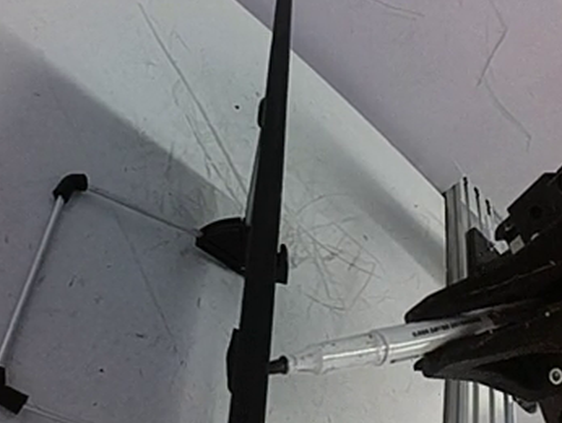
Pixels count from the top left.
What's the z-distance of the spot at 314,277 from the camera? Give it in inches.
18 in.

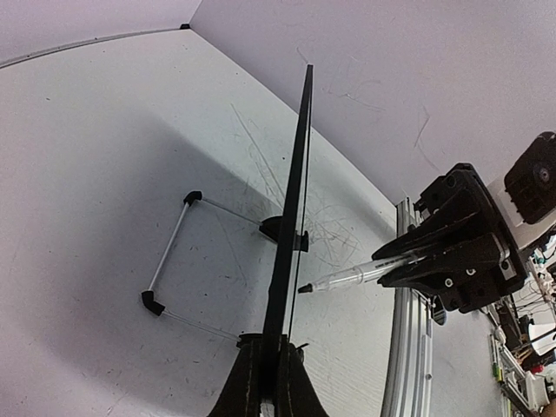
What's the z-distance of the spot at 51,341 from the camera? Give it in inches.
7 in.

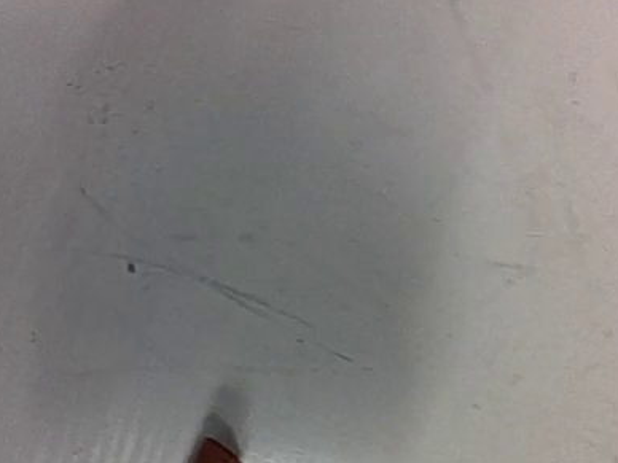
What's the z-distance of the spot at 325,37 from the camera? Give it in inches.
6 in.

